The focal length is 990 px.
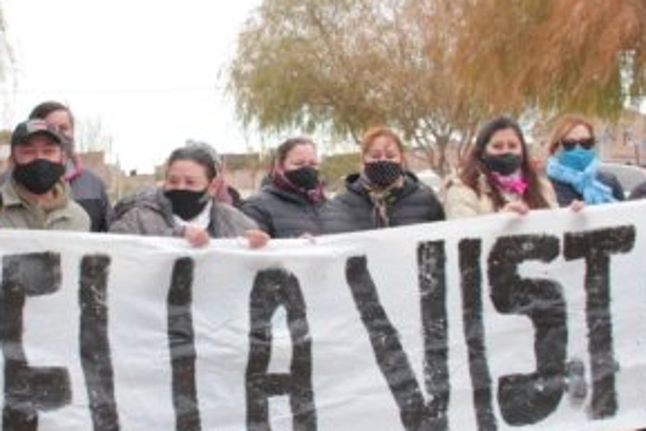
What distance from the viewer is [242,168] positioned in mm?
50821

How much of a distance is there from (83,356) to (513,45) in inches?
358

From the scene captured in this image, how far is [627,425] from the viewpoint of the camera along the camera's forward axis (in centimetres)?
458

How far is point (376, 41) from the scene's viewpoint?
3160 centimetres

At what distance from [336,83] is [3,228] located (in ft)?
93.4

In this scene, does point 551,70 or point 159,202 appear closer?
point 159,202

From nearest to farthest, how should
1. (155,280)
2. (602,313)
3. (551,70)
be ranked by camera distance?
(155,280) → (602,313) → (551,70)

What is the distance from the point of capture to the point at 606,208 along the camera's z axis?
4685mm

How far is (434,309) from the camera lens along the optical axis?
4.32 metres

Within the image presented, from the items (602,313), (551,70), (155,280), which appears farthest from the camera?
(551,70)

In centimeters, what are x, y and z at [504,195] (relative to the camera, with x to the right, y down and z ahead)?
(82, -9, 467)

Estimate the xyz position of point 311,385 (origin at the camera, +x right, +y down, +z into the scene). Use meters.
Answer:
(-0.05, 0.69, 4.01)

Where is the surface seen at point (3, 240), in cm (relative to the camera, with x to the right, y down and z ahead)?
(-112, 8, 338)

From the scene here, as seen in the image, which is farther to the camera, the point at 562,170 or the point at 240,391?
the point at 562,170

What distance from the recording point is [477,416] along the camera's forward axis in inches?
170

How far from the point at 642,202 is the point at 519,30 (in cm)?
728

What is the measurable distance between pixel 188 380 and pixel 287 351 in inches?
17.5

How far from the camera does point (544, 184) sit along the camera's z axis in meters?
4.81

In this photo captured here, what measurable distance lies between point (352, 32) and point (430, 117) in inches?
143

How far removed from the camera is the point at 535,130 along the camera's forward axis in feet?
56.6

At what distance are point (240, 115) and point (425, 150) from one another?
252 inches

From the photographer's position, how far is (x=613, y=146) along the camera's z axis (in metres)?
54.1

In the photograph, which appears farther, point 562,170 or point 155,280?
point 562,170
